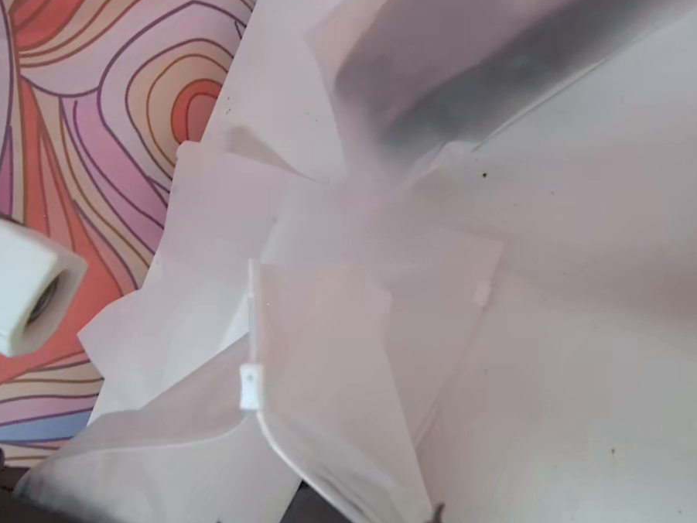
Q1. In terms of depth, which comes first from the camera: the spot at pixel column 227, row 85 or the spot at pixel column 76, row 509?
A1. The spot at pixel column 76, row 509

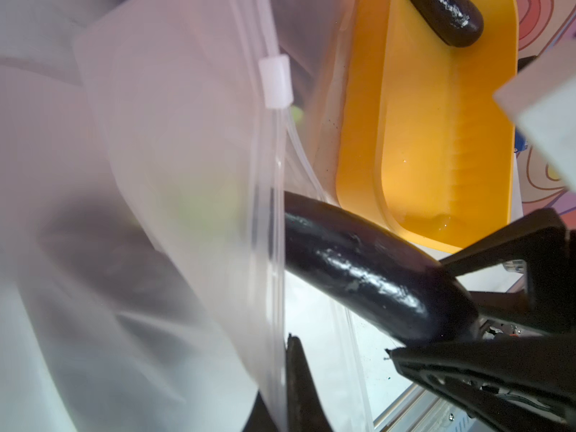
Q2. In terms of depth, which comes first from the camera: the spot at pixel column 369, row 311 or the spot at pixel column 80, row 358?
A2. The spot at pixel column 369, row 311

